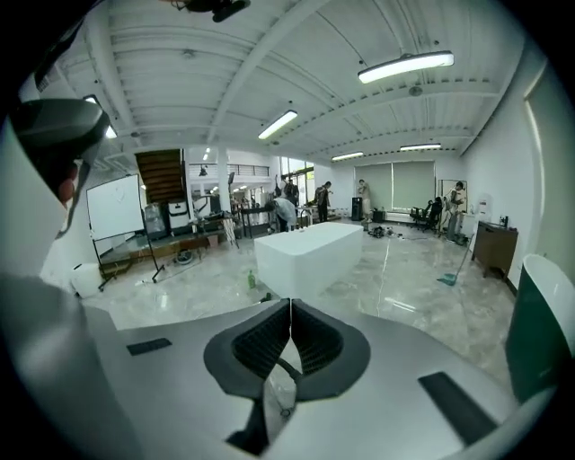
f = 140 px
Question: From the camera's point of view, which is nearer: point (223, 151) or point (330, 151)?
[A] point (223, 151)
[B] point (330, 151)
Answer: A

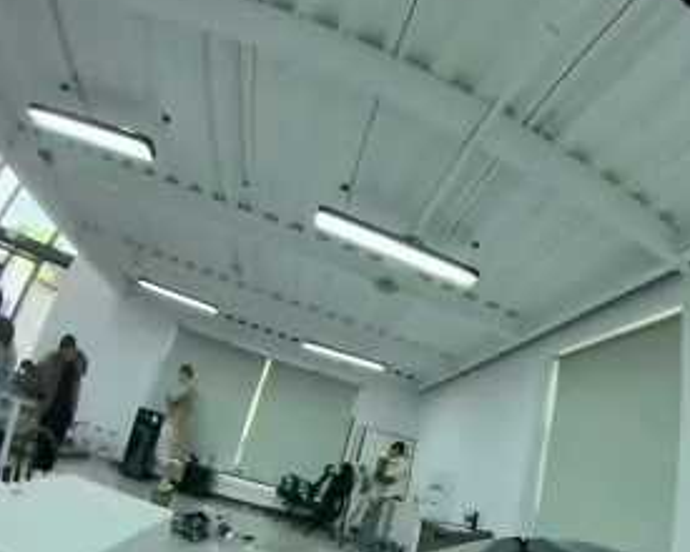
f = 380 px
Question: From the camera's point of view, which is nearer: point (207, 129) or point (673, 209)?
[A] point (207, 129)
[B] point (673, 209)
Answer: B

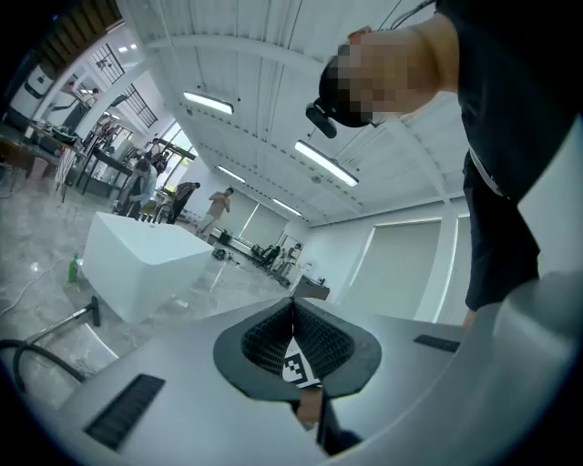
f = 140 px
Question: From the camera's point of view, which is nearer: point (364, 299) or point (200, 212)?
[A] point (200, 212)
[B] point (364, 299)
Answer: B

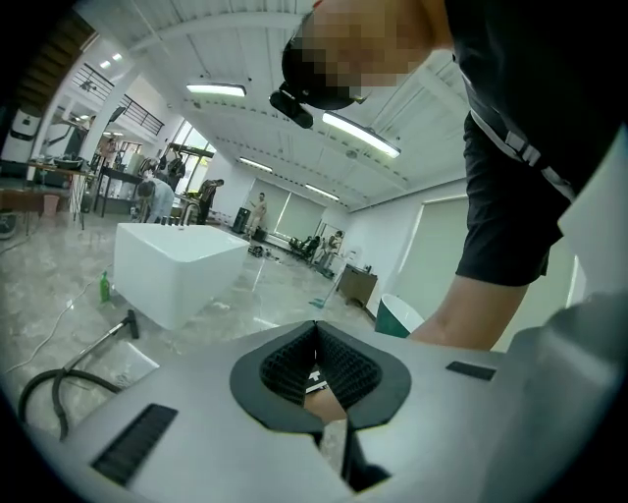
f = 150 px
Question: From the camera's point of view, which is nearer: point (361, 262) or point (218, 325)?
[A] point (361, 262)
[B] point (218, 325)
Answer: B

